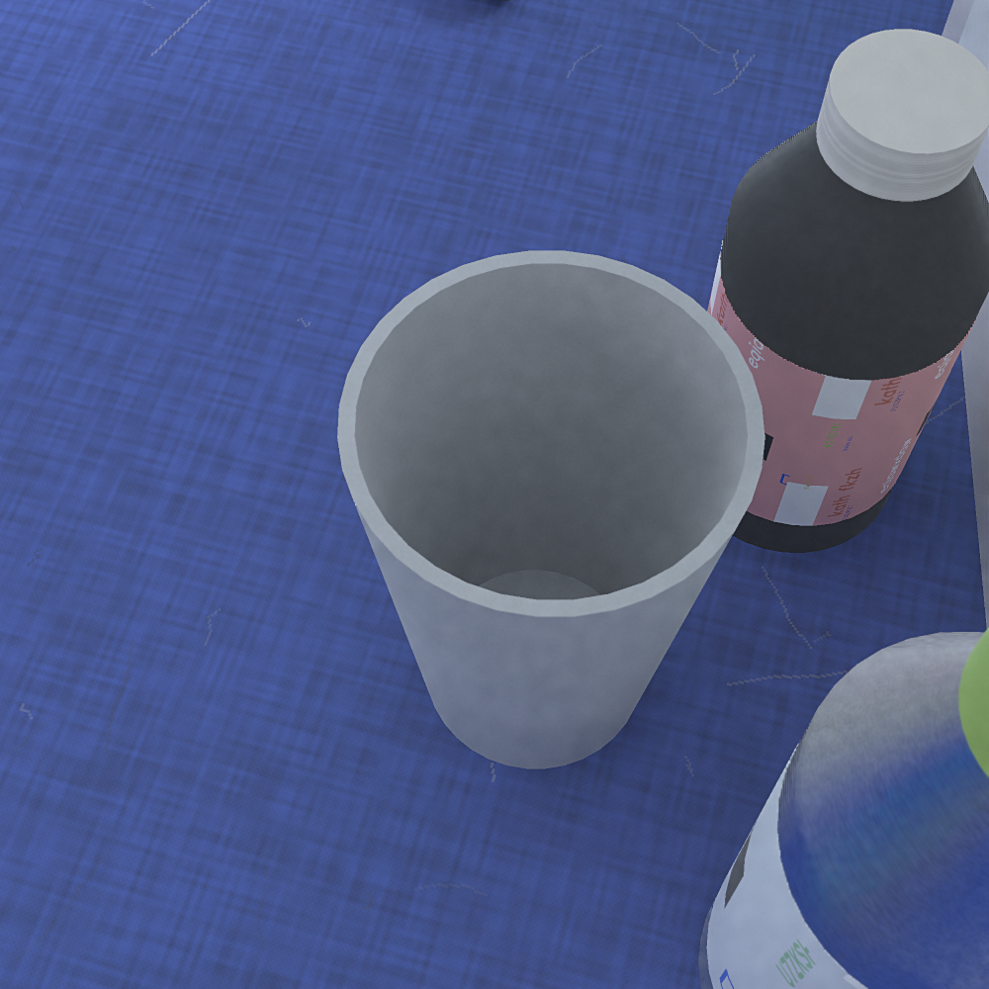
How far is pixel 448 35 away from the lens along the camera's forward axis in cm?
46.2

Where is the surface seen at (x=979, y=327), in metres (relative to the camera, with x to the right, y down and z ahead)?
(0.125, -0.043, 0.391)

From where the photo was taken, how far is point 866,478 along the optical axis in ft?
1.143

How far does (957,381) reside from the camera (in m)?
0.403

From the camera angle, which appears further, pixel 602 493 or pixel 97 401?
pixel 97 401

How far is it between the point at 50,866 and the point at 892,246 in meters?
0.225

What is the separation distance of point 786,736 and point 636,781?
37 mm

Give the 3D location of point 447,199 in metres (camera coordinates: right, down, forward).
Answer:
(-0.013, -0.084, 0.432)

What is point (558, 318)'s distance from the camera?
0.295 metres

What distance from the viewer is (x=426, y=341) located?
28.6 cm

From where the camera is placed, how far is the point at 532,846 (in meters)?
0.343

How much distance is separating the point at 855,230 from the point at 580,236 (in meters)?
0.148

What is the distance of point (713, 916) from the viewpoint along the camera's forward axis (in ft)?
1.026

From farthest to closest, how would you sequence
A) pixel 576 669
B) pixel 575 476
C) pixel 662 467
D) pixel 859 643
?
pixel 859 643 → pixel 575 476 → pixel 662 467 → pixel 576 669

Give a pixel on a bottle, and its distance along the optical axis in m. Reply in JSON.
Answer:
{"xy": [856, 281], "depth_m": 0.291}

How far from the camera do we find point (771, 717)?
0.358 m

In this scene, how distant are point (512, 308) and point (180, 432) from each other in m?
0.136
